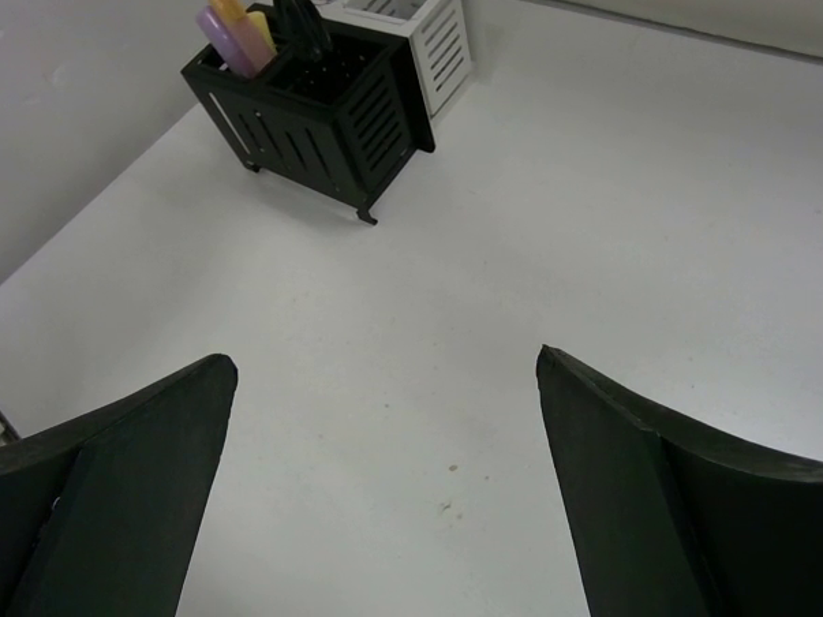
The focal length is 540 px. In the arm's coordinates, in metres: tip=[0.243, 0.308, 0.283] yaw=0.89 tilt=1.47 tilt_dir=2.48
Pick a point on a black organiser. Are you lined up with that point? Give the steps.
Black organiser: at (336, 124)
Spot straight below the gripper: (487, 534)
Gap right in the image ≈ -0.077 m
Gap up in the image ≈ 0.278 m
Image right, in the arm's axes = (cos(yaw), sin(yaw)) = (cos(0.89), sin(0.89)) = (0.629, 0.777)
Image up, in the arm's axes = (-sin(yaw), cos(yaw)) = (-0.777, 0.629)
Move = gap right · image right + gap up · image up = -0.077 · (0.629, 0.777) + 0.278 · (-0.777, 0.629) = (-0.264, 0.115) m
Goal = tip + move = (0.243, 0.308) + (-0.264, 0.115) = (-0.021, 0.423) m
Distance to move = √((-0.264)² + 0.115²) = 0.288 m
Lined up (within 0.02 m)? 0.288 ≥ 0.02, so no
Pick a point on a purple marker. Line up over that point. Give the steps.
Purple marker: at (212, 23)
Spot straight below the gripper: (487, 534)
Gap right in the image ≈ -0.187 m
Gap up in the image ≈ 0.398 m
Image right, in the arm's axes = (cos(yaw), sin(yaw)) = (cos(0.89), sin(0.89)) = (0.629, 0.777)
Image up, in the arm's axes = (-sin(yaw), cos(yaw)) = (-0.777, 0.629)
Move = gap right · image right + gap up · image up = -0.187 · (0.629, 0.777) + 0.398 · (-0.777, 0.629) = (-0.427, 0.105) m
Goal = tip + move = (0.243, 0.308) + (-0.427, 0.105) = (-0.184, 0.413) m
Distance to move = √((-0.427)² + 0.105²) = 0.440 m
Lined up to begin with (within 0.02 m)? 0.440 ≥ 0.02, so no
